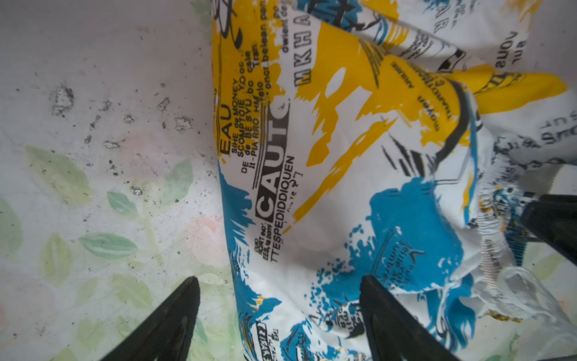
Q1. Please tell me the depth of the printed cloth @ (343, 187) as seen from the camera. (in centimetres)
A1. Maybe 10 centimetres.

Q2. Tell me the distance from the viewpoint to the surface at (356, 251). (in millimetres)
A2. 107 millimetres from the camera.

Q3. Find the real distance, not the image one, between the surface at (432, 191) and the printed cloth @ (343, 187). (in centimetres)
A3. Around 5 centimetres.

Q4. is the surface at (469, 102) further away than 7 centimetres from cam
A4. Yes

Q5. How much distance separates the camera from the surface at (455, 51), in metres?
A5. Around 0.14 metres.

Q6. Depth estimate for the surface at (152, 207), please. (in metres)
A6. Roughly 0.15 metres from the viewpoint.

